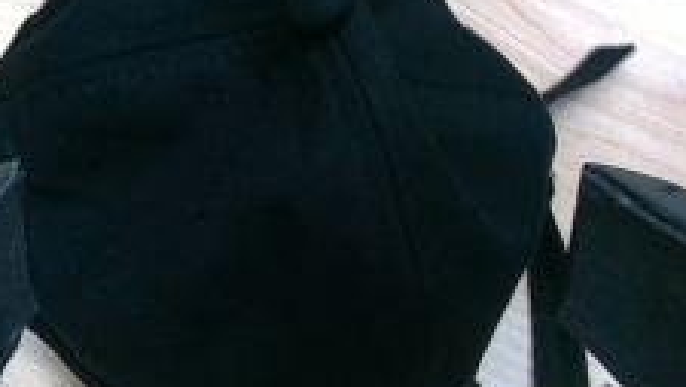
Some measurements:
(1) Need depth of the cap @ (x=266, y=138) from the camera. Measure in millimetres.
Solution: approximately 149 millimetres
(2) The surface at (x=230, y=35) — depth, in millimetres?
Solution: approximately 151 millimetres
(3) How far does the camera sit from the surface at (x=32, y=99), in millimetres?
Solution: approximately 167 millimetres
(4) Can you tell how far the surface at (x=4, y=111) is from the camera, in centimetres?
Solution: approximately 17.3 centimetres
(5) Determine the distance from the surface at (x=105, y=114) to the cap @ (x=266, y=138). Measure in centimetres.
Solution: approximately 4.4 centimetres
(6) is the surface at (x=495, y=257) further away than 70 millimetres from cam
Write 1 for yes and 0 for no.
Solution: 1
